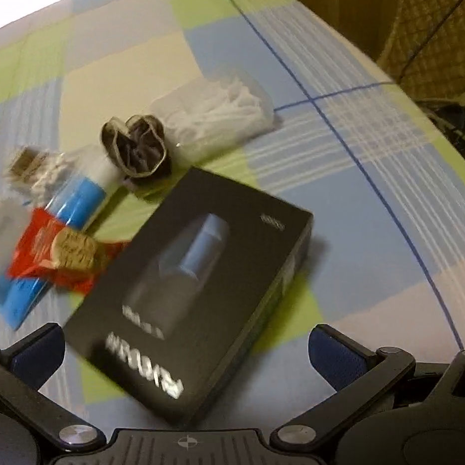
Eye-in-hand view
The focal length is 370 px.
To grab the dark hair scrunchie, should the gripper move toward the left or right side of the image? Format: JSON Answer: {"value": "left"}
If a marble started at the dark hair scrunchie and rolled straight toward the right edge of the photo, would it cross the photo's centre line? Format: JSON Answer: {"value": "yes"}
